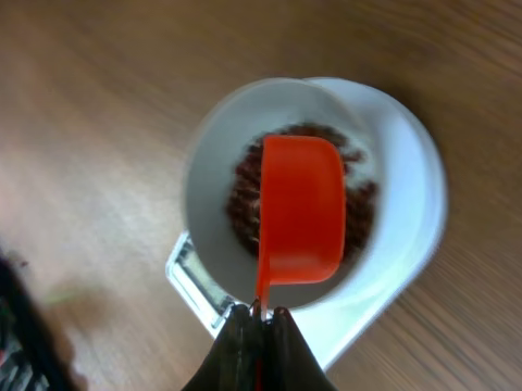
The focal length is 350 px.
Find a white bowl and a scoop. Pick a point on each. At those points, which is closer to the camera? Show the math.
White bowl: at (273, 103), depth ≈ 20.2 cm
Scoop: at (302, 179), depth ≈ 10.5 cm
Depths: 10.5 < 20.2
Answer: scoop
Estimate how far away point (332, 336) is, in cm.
22.9
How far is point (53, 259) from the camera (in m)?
0.445
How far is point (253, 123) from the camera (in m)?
0.215
